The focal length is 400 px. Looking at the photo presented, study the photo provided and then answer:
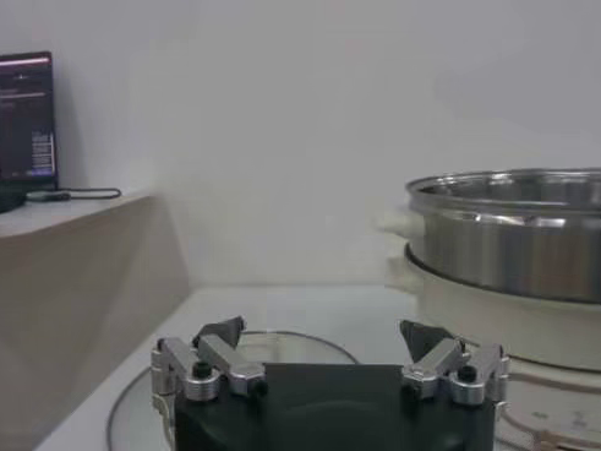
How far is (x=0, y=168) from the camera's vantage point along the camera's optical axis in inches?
30.47

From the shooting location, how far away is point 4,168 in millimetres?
773

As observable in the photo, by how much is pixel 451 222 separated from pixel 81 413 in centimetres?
45.5

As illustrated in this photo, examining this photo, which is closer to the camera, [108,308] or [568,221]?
[568,221]

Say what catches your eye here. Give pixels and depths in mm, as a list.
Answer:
- cover [283,347]: 558 mm

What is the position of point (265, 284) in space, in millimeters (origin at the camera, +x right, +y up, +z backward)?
(-69, -117, -796)

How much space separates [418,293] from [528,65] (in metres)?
0.492

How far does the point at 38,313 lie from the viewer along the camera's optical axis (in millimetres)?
885

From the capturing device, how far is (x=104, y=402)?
47.9 cm

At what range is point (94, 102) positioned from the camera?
78.1 centimetres

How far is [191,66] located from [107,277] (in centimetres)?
46.1

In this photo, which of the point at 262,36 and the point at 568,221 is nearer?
the point at 568,221

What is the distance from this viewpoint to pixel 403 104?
70.0cm

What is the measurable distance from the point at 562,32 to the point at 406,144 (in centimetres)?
29.6

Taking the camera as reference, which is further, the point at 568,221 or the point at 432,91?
the point at 432,91

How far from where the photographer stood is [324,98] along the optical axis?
28.31 inches

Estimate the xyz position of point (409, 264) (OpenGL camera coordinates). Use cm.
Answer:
(11.3, -4.0, -41.6)

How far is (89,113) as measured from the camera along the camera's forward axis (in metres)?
0.786
